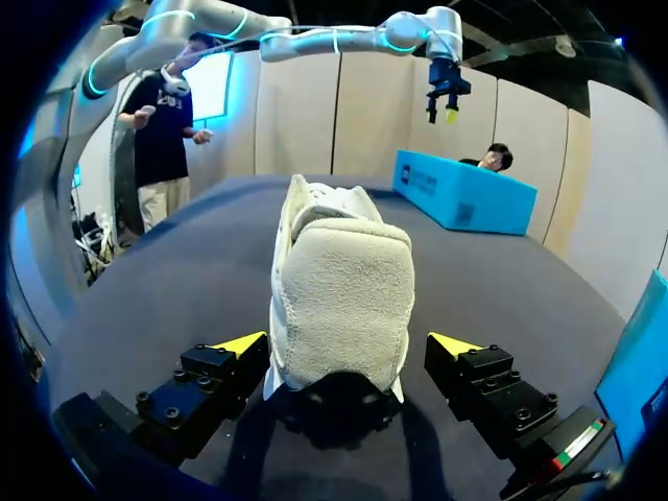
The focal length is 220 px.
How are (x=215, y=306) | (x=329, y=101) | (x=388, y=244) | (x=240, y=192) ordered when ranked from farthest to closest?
(x=329, y=101), (x=240, y=192), (x=215, y=306), (x=388, y=244)

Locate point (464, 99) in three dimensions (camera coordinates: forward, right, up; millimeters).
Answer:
(1385, 1047, 1409)

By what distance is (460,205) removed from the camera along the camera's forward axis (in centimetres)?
40.0

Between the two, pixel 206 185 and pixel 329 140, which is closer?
pixel 329 140

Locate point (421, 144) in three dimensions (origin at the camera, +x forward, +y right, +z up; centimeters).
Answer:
(169.9, 65.0, 100.0)

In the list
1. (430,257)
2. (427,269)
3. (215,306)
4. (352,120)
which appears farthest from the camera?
(352,120)

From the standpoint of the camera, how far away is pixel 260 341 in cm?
10.9

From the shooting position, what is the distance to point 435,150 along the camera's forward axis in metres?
1.689

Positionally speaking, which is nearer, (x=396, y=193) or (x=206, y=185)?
(x=396, y=193)

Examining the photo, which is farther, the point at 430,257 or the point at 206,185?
the point at 206,185

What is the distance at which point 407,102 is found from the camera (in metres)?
1.515

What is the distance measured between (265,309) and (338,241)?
0.159 m

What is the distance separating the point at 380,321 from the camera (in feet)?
0.226

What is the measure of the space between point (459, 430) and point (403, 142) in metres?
1.979

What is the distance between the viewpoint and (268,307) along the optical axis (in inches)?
7.81

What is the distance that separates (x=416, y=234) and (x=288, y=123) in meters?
1.607

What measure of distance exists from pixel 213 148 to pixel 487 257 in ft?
6.753

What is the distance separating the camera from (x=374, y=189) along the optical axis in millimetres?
683

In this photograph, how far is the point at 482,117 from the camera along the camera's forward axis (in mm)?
1418

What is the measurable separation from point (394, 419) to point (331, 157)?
65.35 inches

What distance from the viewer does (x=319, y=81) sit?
126.1 cm

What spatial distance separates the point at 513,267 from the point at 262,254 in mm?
409

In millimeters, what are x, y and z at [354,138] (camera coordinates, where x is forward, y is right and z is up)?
(1503, 48, 903)
